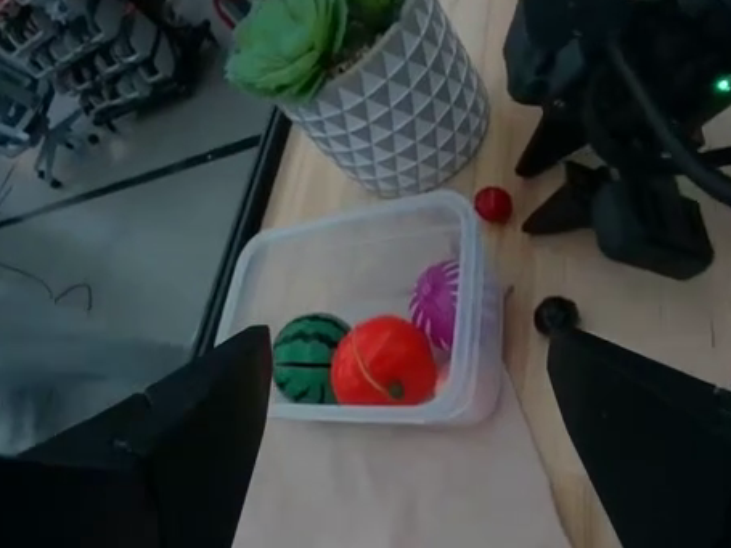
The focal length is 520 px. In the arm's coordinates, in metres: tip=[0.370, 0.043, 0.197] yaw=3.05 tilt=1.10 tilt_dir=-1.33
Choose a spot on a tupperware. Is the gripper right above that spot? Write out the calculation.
Tupperware: pixel (371, 256)
Where the gripper would land: (621, 524)
Error right in the image ≈ -0.127 m
Error up in the image ≈ 0.206 m
Image right, in the arm's axes = (cos(yaw), sin(yaw)) = (cos(3.05), sin(3.05)) = (-0.996, 0.091)
Image up, in the arm's axes = (-sin(yaw), cos(yaw)) = (-0.091, -0.996)
Move = error right * image right + error up * image up = -0.127 * (-0.996, 0.091) + 0.206 * (-0.091, -0.996) = (0.108, -0.217) m
Target = tip + move = (0.370, 0.043) + (0.108, -0.217) = (0.478, -0.174) m
Length of the move = sqrt(0.108^2 + (-0.217)^2) = 0.242 m
Lined up (within 0.02 m)? 0.242 >= 0.02, so no
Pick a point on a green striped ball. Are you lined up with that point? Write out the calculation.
Green striped ball: pixel (310, 357)
Where the gripper would land: (621, 524)
Error right in the image ≈ -0.141 m
Error up in the image ≈ 0.099 m
Image right, in the arm's axes = (cos(yaw), sin(yaw)) = (cos(3.05), sin(3.05)) = (-0.996, 0.091)
Image up, in the arm's axes = (-sin(yaw), cos(yaw)) = (-0.091, -0.996)
Move = error right * image right + error up * image up = -0.141 * (-0.996, 0.091) + 0.099 * (-0.091, -0.996) = (0.131, -0.111) m
Target = tip + move = (0.370, 0.043) + (0.131, -0.111) = (0.501, -0.068) m
Length of the move = sqrt(0.131^2 + (-0.111)^2) = 0.172 m
Lined up (within 0.02 m)? 0.172 >= 0.02, so no
